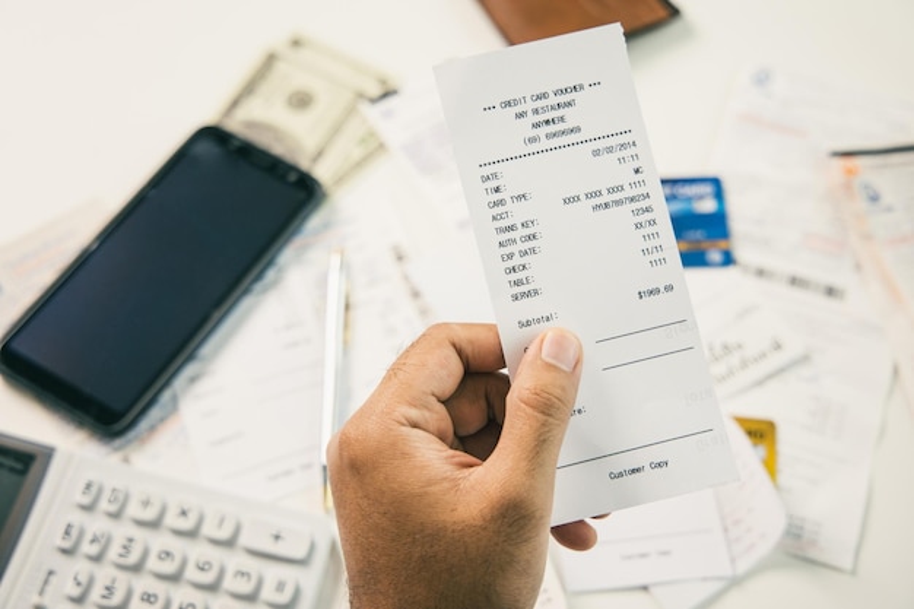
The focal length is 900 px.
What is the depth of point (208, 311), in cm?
51.1
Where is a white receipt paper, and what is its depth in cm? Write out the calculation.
Location: (589, 262)
Edge pixels: (519, 47), (659, 498)
Apparent size = √((659 - 519)² + (498 - 47)²) = 472 px
Physical size ≈ 20.7 cm
Distance = focal length · physical size / apparent size = 900 · 20.7 / 472 = 39.5 cm
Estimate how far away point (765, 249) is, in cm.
54.1
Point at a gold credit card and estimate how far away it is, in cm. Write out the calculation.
Location: (762, 441)
Edge pixels: (751, 419), (777, 478)
Apparent size = √((777 - 751)² + (478 - 419)²) = 64 px
Physical size ≈ 3.5 cm
Distance = focal length · physical size / apparent size = 900 · 3.5 / 64 = 49.2 cm
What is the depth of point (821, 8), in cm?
62.5
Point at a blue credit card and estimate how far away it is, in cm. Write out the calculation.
Location: (700, 221)
Edge pixels: (685, 178), (713, 265)
Apparent size = √((713 - 685)² + (265 - 178)²) = 91 px
Physical size ≈ 5.4 cm
Distance = focal length · physical size / apparent size = 900 · 5.4 / 91 = 53.4 cm
